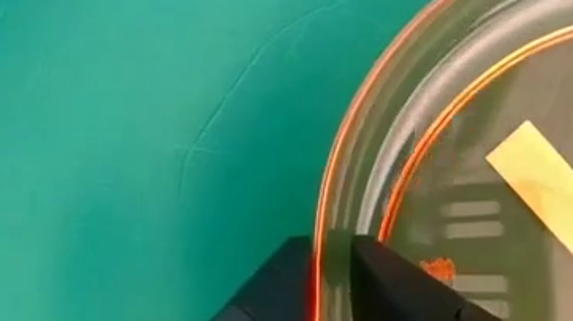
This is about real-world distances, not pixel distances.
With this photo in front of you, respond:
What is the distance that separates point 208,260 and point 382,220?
3.9 cm

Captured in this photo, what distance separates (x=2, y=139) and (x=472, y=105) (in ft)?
0.329

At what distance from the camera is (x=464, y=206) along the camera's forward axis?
11.6 centimetres

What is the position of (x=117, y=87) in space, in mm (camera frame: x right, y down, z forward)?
(-34, -15, 104)

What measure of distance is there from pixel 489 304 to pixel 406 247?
0.073ft

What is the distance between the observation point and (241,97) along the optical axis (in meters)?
0.105

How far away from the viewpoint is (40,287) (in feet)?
0.341

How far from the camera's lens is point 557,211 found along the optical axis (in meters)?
0.118

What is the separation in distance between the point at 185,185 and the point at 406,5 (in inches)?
2.34

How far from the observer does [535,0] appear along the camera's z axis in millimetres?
116

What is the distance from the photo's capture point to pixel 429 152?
11.5cm

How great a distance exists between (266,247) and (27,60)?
0.202ft

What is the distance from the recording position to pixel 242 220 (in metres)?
0.107

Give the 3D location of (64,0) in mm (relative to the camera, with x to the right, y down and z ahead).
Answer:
(-45, -32, 103)

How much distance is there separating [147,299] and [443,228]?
0.216 feet

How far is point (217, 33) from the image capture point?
0.105m

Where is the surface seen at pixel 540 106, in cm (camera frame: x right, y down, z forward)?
(5.8, -1.2, 11.7)

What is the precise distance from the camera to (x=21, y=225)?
0.339 ft
